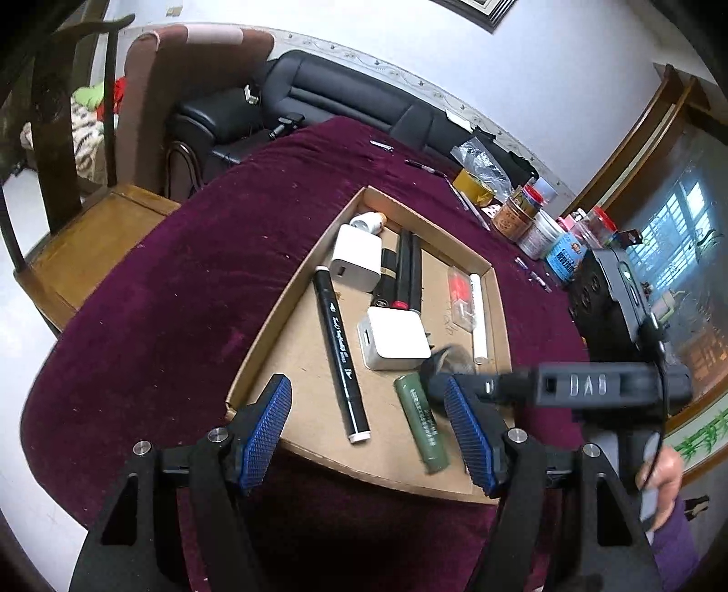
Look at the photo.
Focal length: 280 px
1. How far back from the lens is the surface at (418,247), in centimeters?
approx. 32.3 centimeters
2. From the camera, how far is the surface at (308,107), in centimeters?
approx. 115.9 centimeters
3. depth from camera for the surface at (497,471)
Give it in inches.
approx. 2.5 inches
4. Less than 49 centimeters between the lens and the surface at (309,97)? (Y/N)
N
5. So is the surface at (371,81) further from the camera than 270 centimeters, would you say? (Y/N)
N
